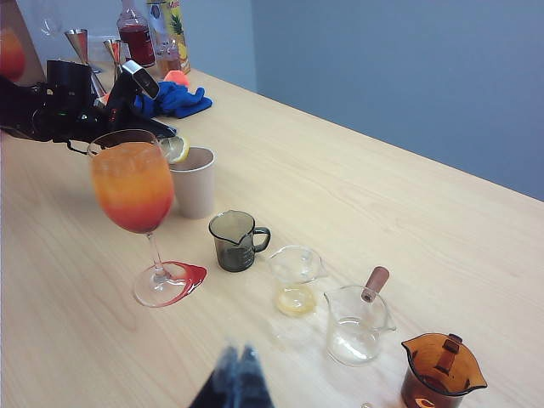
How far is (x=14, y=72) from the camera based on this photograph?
958 millimetres

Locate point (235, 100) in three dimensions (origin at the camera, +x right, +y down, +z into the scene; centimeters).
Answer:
(-10.7, -26.1, 99.0)

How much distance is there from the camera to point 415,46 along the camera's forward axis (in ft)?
5.302

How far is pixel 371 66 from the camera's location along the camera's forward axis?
182.0 centimetres

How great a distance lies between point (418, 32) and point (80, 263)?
61.15 inches

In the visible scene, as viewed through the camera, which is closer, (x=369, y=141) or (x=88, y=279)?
(x=88, y=279)

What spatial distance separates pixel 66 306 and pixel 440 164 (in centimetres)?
63.9

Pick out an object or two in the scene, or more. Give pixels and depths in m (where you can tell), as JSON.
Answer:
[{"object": "tall clear goblet", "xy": [135, 186]}, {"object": "beige paper cup", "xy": [191, 182], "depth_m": 0.558}]

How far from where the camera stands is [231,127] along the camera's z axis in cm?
86.5

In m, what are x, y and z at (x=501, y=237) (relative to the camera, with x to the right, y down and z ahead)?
(0.320, 0.050, 0.552)

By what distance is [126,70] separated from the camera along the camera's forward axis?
570 millimetres

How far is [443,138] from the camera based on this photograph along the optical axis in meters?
1.693

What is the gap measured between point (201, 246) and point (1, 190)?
0.408 meters

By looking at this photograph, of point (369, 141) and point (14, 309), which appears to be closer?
point (14, 309)

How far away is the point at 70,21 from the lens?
1326 mm

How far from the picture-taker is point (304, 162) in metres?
0.733

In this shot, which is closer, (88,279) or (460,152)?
(88,279)

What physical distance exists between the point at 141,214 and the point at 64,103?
0.928ft
